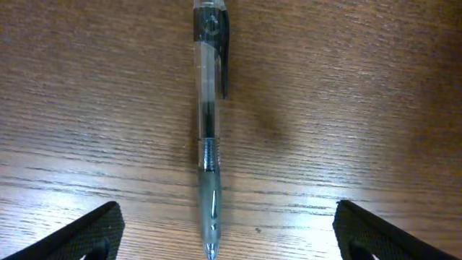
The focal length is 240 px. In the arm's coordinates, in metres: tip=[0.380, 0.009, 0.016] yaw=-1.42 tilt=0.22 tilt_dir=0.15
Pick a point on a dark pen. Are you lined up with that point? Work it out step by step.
Dark pen: pixel (211, 13)
Spot straight below the gripper: (229, 180)
Offset right in the picture: about -0.009 m
Offset up in the picture: about 0.079 m
Picture right, in the arm's axes = (cos(yaw), sin(yaw)) = (cos(-1.42), sin(-1.42)) = (0.150, -0.989)
Picture up, in the arm's axes = (-sin(yaw), cos(yaw)) = (0.989, 0.150)
Move = offset right * picture right + offset up * picture up = -0.009 * (0.150, -0.989) + 0.079 * (0.989, 0.150) = (0.077, 0.021) m
New position = tip + move = (0.380, 0.009) + (0.077, 0.021) = (0.457, 0.030) m
Distance to move = sqrt(0.077^2 + 0.021^2) = 0.080 m
Lined up (within 0.02 m)? 0.080 >= 0.02, so no
